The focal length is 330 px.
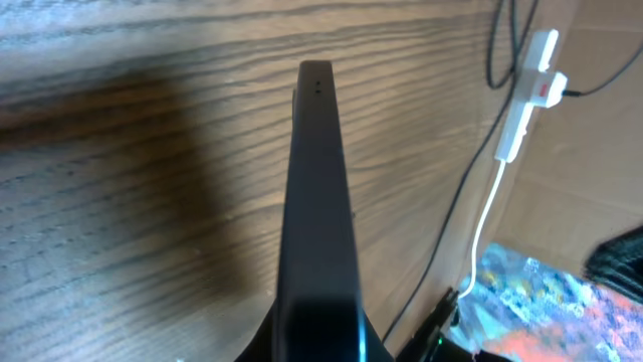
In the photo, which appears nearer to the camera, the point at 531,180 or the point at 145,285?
the point at 145,285

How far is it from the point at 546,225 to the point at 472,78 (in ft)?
2.503

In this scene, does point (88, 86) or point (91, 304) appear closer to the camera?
point (88, 86)

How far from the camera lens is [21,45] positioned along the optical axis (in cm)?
7.7

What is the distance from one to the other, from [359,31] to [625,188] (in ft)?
3.031

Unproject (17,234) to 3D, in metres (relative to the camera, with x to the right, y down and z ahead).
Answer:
(-0.083, 0.015, 0.088)

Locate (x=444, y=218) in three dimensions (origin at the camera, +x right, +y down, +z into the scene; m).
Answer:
(0.163, 0.050, 0.437)

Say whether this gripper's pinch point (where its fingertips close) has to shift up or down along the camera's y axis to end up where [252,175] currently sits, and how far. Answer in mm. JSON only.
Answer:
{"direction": "up", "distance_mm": 36}

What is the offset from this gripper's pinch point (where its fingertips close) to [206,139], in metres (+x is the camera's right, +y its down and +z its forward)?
(-0.043, -0.050, 0.028)

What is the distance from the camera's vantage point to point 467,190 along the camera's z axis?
49.0 cm

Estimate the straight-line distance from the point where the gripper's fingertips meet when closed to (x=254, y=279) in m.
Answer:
0.087

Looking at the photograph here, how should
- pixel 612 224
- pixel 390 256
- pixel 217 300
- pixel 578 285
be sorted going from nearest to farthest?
1. pixel 217 300
2. pixel 390 256
3. pixel 612 224
4. pixel 578 285

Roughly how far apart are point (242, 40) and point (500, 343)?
1291 millimetres

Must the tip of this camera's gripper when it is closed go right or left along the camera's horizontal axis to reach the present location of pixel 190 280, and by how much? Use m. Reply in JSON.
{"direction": "left", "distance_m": 0.056}

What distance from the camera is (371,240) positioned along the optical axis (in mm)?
275

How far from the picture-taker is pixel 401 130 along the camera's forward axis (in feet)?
0.817

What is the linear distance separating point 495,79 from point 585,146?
0.587 meters

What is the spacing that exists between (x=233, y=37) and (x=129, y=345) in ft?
0.410

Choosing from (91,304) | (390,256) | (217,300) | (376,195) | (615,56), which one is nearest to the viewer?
(91,304)

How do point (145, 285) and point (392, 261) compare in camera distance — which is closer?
point (145, 285)

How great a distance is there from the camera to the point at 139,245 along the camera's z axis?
4.59 inches

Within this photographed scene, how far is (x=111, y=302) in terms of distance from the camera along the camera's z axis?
0.379 feet

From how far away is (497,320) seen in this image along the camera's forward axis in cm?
106.8

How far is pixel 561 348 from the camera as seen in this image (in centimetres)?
96.5

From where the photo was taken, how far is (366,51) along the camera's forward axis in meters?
0.182

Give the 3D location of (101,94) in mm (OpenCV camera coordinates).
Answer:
(-63, -25, 93)

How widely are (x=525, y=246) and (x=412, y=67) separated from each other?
93.3 centimetres
